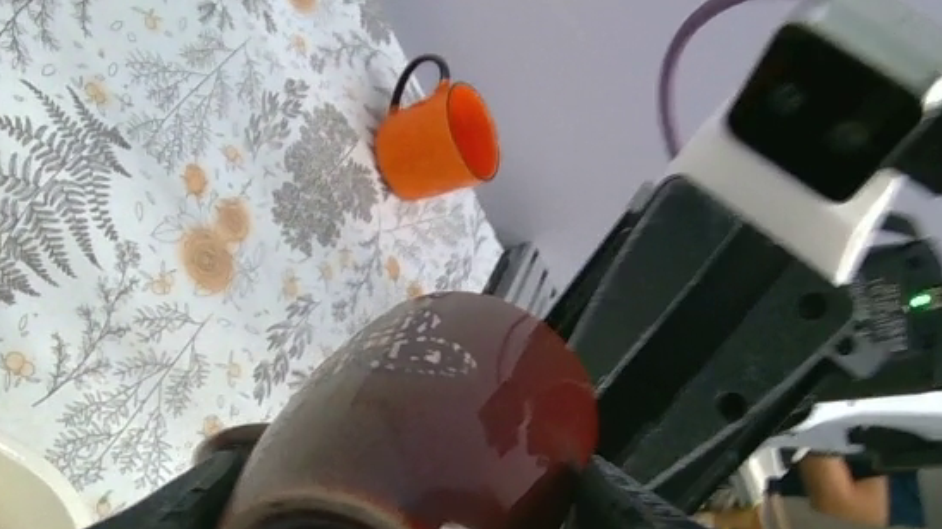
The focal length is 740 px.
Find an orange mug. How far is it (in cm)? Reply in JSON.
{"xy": [434, 133], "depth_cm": 63.9}
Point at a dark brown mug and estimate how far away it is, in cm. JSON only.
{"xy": [398, 504], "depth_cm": 10.7}
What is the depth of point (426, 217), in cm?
73.9
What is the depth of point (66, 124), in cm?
43.4
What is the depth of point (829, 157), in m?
0.194
